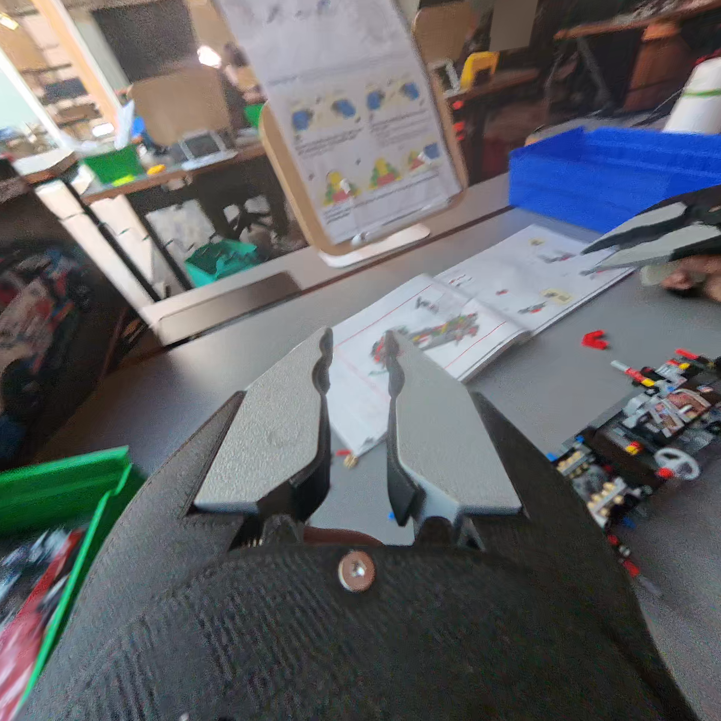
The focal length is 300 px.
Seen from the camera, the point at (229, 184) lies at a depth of 1.51 meters.
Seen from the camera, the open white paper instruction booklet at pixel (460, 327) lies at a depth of 0.40 meters.
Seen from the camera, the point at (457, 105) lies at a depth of 1.85 meters.
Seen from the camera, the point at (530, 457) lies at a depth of 0.07 meters.
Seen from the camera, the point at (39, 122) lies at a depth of 4.16 meters.
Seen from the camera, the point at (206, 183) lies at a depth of 1.45 meters.
